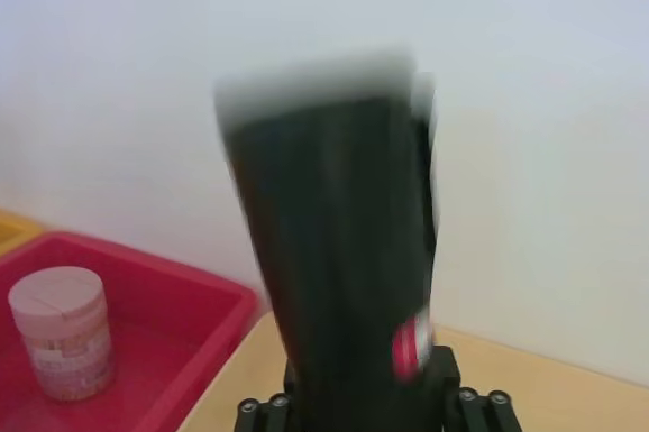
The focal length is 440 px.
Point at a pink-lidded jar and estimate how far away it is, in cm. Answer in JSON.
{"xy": [57, 303], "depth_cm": 25.9}
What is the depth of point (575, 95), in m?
0.222
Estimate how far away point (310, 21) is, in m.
0.234
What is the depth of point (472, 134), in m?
0.243
